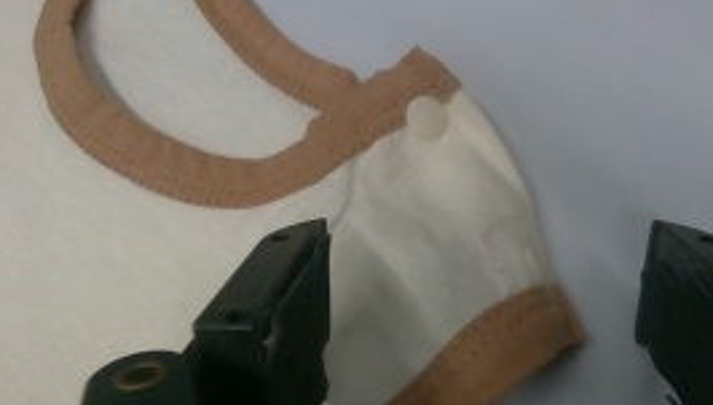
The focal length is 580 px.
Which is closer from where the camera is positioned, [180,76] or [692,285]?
[692,285]

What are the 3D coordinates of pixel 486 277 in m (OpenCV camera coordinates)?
(0.023, 0.013, 0.102)

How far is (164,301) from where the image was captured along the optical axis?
118 mm

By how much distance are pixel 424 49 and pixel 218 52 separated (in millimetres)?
50

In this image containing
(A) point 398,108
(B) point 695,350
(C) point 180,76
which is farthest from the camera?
(C) point 180,76

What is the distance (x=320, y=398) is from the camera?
3.73 inches

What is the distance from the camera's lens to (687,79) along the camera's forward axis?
12.0 cm

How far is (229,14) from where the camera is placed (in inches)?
6.05

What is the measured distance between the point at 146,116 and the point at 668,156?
0.381 feet

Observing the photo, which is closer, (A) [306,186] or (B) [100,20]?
(A) [306,186]

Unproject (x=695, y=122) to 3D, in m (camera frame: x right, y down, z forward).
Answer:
(0.071, -0.017, 0.115)

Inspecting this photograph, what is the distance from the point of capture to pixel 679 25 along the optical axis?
12.7cm

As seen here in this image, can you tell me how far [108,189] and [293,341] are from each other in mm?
78

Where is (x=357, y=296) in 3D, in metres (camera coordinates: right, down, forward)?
(0.001, 0.016, 0.100)

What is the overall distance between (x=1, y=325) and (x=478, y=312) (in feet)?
0.309

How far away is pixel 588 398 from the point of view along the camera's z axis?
0.308 feet

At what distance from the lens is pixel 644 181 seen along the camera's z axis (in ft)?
0.363

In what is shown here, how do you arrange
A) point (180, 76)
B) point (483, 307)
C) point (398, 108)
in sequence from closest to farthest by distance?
point (483, 307)
point (398, 108)
point (180, 76)

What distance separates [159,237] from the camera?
126 millimetres

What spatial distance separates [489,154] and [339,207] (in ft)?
0.106

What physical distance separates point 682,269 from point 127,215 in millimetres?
108

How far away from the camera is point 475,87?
12.9cm

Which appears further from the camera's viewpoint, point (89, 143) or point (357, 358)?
point (89, 143)
